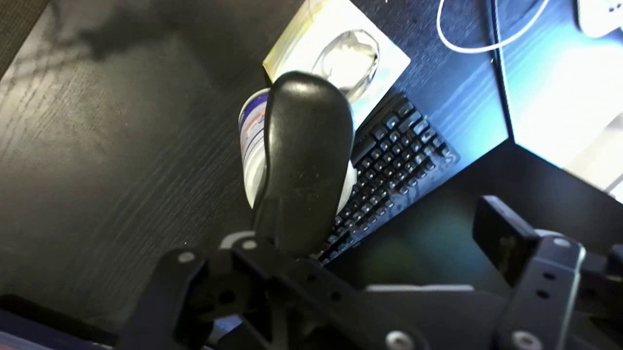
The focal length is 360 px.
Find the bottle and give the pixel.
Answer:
(252, 146)

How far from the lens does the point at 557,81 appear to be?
61.2 centimetres

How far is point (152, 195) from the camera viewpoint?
0.535 metres

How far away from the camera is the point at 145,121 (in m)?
0.491

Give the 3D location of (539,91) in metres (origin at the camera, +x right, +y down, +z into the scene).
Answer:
(0.386, -0.145, 0.612)

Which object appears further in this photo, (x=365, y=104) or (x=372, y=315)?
(x=365, y=104)

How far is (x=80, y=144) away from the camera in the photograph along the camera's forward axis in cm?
48.6

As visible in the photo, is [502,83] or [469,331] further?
[502,83]

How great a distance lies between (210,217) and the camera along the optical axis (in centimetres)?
57.1

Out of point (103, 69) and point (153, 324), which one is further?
point (103, 69)

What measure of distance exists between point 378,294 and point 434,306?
0.014 m

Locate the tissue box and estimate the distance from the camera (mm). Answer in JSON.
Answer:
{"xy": [319, 26], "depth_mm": 360}

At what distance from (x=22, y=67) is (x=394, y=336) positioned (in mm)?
547

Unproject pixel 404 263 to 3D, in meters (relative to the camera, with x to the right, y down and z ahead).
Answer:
(0.124, 0.119, 0.486)

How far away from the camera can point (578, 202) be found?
0.388m

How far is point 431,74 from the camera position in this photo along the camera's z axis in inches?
21.70

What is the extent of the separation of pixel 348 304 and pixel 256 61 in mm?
453

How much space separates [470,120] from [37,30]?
2.046 feet

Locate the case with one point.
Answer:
(308, 146)

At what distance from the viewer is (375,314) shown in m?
0.076
